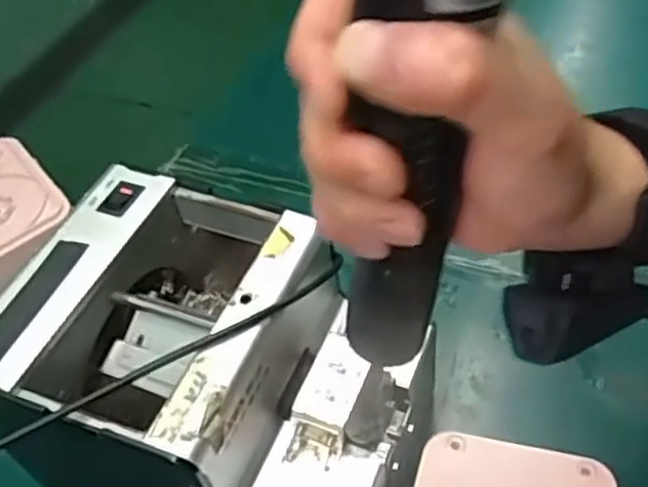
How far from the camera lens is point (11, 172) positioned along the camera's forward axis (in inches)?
22.53

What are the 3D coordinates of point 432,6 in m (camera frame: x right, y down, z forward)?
(0.027, -0.059, 0.170)

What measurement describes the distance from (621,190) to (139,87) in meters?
1.136

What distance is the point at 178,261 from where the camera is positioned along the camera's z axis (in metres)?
0.396

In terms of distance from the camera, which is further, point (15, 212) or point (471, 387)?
point (15, 212)

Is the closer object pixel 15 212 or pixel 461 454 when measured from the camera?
pixel 461 454

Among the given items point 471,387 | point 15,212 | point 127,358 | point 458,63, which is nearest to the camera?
point 458,63

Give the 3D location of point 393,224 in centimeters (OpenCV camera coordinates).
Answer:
(2.2, -0.6, 21.8)

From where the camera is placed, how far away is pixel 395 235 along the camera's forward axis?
22.0cm

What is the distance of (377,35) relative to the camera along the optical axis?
16.9 centimetres

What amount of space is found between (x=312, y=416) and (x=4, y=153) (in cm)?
37.6

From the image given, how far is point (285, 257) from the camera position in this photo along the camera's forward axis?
0.335 m

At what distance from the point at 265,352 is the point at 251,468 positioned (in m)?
0.055

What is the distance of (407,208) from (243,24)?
1048mm

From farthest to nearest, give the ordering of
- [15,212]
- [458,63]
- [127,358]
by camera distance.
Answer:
[15,212]
[127,358]
[458,63]

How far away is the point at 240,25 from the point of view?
118.9 centimetres

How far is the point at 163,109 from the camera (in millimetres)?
1292

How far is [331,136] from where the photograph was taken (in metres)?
0.207

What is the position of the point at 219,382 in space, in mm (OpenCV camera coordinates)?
(-40, 55, 303)

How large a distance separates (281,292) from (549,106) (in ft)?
0.567

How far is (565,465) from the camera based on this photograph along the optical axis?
36.0 centimetres

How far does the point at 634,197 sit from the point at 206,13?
1052 mm

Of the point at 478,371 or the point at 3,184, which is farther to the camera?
the point at 3,184
